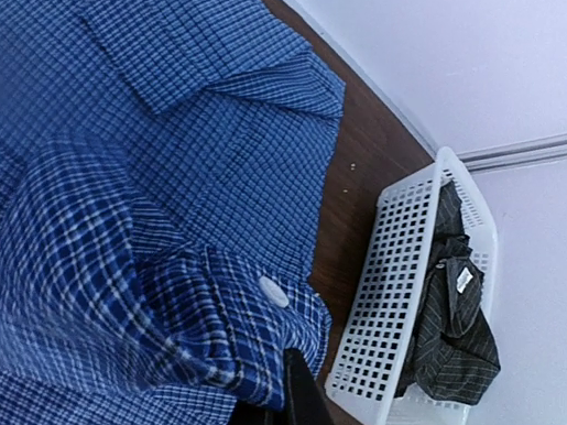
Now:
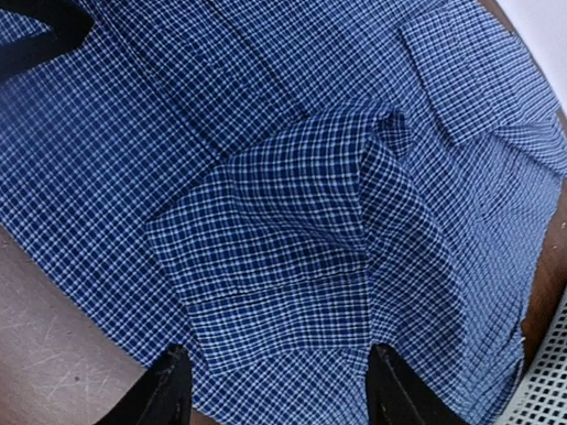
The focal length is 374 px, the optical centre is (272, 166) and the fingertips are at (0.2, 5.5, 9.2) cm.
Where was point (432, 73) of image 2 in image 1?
[122, 46]
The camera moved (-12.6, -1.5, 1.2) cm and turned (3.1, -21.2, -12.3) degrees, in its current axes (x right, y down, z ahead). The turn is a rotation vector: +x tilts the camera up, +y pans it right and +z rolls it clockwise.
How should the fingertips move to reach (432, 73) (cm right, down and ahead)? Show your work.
Match in image 1: (122, 46)
Lens distortion: too large to triangulate
Depth by eye: about 28.6 cm
Right of the camera: about 13.3 cm
Down from the camera: about -7.8 cm
Offset = (right, down, depth) - fingertips = (13.3, -7.8, 28.6) - (0.2, 5.5, 9.2) = (13.1, -13.3, 19.4) cm
Is that point where the fingertips would close? no
